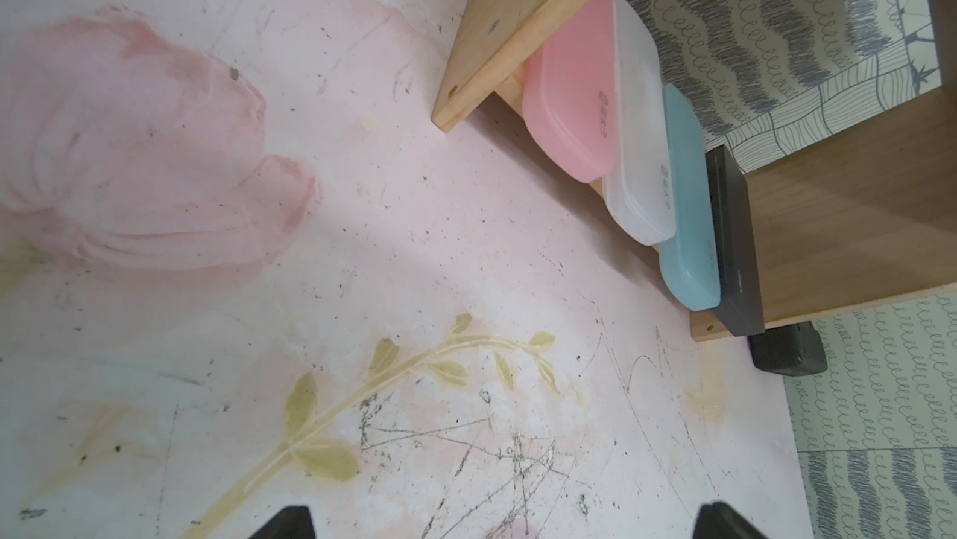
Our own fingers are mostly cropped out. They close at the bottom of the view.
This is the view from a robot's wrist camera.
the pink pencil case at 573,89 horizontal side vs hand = right
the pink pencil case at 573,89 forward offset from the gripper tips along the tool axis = 9 inches
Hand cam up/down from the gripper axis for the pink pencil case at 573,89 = up
